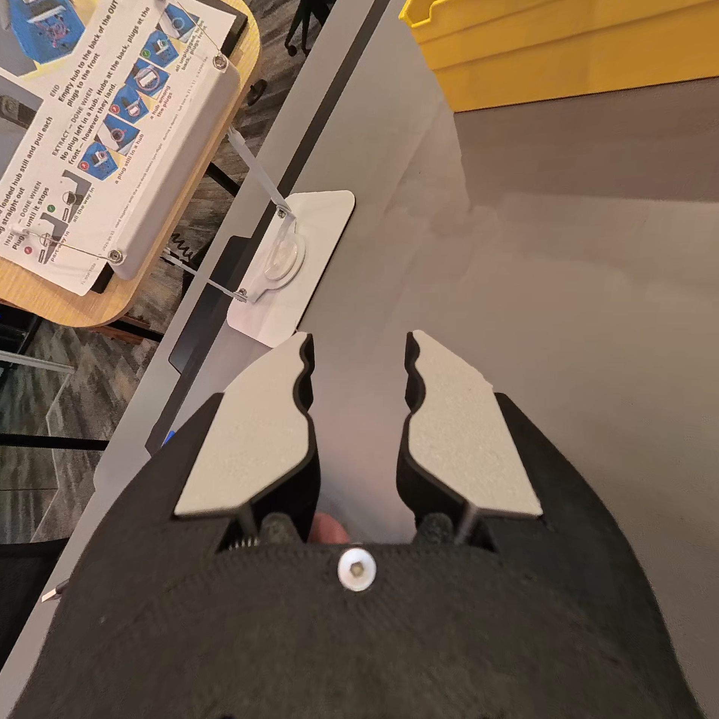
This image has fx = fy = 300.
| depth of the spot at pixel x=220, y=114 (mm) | 280 |
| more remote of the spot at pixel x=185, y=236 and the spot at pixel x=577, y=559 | spot at pixel x=185, y=236 |
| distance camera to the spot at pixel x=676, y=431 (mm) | 169 |
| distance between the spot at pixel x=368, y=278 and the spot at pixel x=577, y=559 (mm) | 307 |
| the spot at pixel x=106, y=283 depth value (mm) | 273 |
